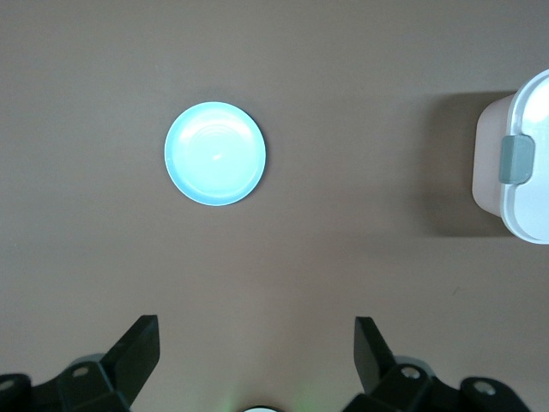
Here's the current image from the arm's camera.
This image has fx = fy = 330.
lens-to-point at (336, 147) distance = 60.3 cm
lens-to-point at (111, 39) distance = 59.1 cm
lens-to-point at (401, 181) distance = 60.7 cm
